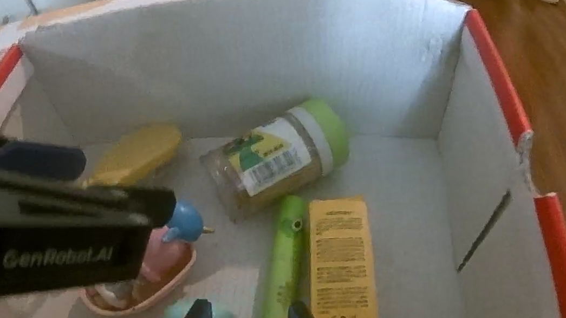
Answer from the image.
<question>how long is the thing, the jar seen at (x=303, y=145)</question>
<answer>8.2 centimeters</answer>
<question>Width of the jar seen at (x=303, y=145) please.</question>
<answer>4.2 centimeters</answer>
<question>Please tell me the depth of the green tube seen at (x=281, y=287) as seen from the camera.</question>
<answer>20.9 centimeters</answer>
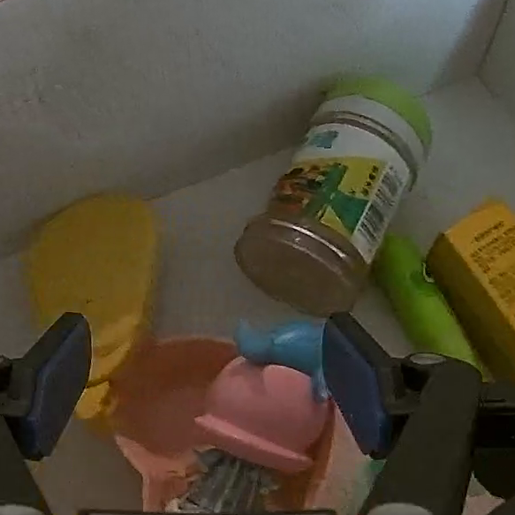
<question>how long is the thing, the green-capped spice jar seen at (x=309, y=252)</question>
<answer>8.8 centimeters</answer>
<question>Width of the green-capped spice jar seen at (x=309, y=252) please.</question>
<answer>3.9 centimeters</answer>
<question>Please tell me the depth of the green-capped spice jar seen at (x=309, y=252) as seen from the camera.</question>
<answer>20.3 centimeters</answer>
